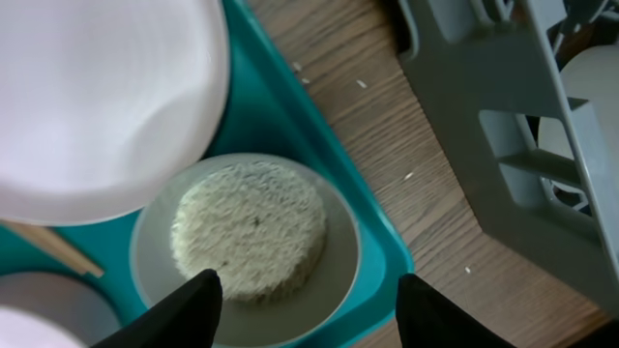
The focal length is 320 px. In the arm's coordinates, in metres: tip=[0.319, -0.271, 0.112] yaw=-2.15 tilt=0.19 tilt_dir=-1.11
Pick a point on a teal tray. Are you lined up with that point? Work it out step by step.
Teal tray: pixel (274, 124)
Spot straight below the gripper: (292, 181)
Gap right in the image ~ -0.010 m
Gap up in the image ~ 0.034 m
Image right, in the arm's axes = (cos(yaw), sin(yaw)) = (cos(-2.15), sin(-2.15)) = (-0.547, -0.837)
Image up, in the arm's axes = (-sin(yaw), cos(yaw)) = (0.837, -0.547)
Move = gap right * image right + gap up * image up = -0.010 * (-0.547, -0.837) + 0.034 * (0.837, -0.547) = (0.034, -0.010) m
New position = tip + move = (0.319, -0.271) + (0.034, -0.010) = (0.353, -0.281) m
Distance to move = sqrt(0.034**2 + (-0.010)**2) = 0.035 m
Lined up (within 0.02 m)? 0.035 >= 0.02, so no
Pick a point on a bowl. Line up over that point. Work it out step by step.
Bowl: pixel (274, 324)
Spot straight below the gripper: (292, 181)
Gap right in the image ~ -0.014 m
Gap up in the image ~ -0.085 m
Image right, in the arm's axes = (cos(yaw), sin(yaw)) = (cos(-2.15), sin(-2.15)) = (-0.547, -0.837)
Image up, in the arm's axes = (-sin(yaw), cos(yaw)) = (0.837, -0.547)
Move = gap right * image right + gap up * image up = -0.014 * (-0.547, -0.837) + (-0.085) * (0.837, -0.547) = (-0.063, 0.058) m
New position = tip + move = (0.319, -0.271) + (-0.063, 0.058) = (0.256, -0.213) m
Distance to move = sqrt((-0.063)**2 + 0.058**2) = 0.086 m
Lined up to begin with (within 0.02 m)? 0.086 >= 0.02, so no
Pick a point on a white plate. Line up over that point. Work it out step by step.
White plate: pixel (114, 68)
Spot straight below the gripper: (292, 181)
Gap right in the image ~ -0.097 m
Gap up in the image ~ 0.066 m
Image right, in the arm's axes = (cos(yaw), sin(yaw)) = (cos(-2.15), sin(-2.15)) = (-0.547, -0.837)
Image up, in the arm's axes = (-sin(yaw), cos(yaw)) = (0.837, -0.547)
Move = gap right * image right + gap up * image up = -0.097 * (-0.547, -0.837) + 0.066 * (0.837, -0.547) = (0.108, 0.045) m
New position = tip + move = (0.319, -0.271) + (0.108, 0.045) = (0.427, -0.226) m
Distance to move = sqrt(0.108**2 + 0.045**2) = 0.117 m
Lined up to begin with (within 0.02 m)? 0.117 >= 0.02, so no
